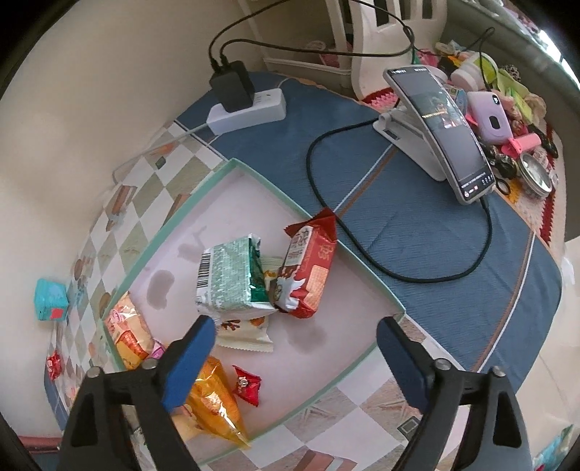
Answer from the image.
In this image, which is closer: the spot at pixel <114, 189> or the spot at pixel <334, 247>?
spot at pixel <334, 247>
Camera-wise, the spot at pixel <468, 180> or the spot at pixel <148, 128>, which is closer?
spot at pixel <468, 180>
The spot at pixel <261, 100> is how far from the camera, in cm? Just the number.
25.4
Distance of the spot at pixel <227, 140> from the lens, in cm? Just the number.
28.2
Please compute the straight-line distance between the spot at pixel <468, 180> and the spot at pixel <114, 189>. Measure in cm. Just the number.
55.9
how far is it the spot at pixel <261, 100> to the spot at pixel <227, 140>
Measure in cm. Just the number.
7.6
